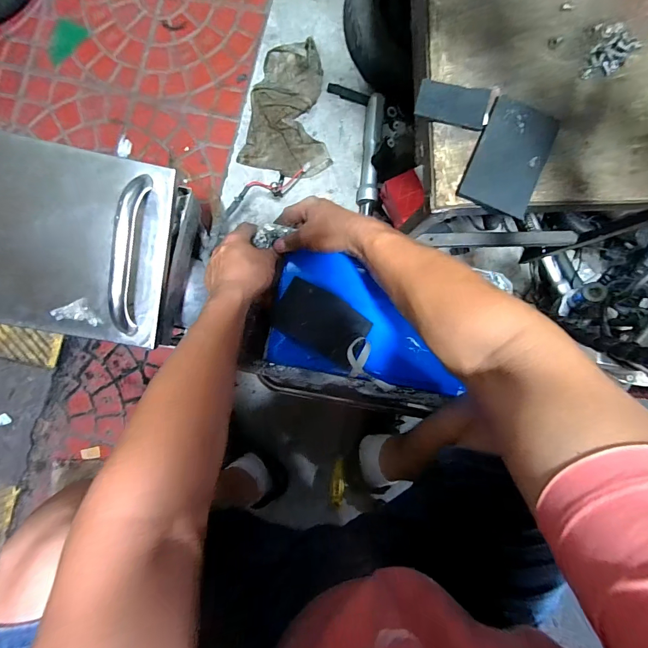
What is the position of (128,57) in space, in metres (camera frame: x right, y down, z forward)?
(-0.442, -0.600, 0.782)

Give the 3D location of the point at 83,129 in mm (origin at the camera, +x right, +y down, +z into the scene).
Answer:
(-538, -437, 778)

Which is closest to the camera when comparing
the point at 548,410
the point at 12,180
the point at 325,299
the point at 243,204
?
the point at 548,410

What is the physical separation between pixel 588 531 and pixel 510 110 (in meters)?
0.429

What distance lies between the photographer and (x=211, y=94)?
0.766 m

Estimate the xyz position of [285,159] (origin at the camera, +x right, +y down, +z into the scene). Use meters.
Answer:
(-0.084, -0.359, 0.758)

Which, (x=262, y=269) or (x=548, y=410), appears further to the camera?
(x=262, y=269)

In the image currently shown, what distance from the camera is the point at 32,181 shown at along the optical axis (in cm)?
34.5

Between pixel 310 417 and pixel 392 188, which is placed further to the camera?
pixel 310 417

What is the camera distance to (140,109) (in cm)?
77.7

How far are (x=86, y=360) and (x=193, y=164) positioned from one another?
1.591 ft

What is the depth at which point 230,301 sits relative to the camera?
14.59 inches

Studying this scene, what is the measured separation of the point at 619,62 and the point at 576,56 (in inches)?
1.98

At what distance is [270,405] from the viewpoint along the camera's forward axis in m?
0.768

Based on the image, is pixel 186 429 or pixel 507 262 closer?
pixel 186 429

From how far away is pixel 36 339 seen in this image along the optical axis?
73.6 centimetres

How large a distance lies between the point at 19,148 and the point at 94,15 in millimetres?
720

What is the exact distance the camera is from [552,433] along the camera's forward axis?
0.202 meters

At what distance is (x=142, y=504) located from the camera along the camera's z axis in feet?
0.714

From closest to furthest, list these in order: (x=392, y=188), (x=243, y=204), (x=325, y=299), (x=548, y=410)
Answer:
(x=548, y=410) < (x=325, y=299) < (x=392, y=188) < (x=243, y=204)

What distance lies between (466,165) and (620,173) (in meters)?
0.193

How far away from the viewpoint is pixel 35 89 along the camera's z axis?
0.781 m

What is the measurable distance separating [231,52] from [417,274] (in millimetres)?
762
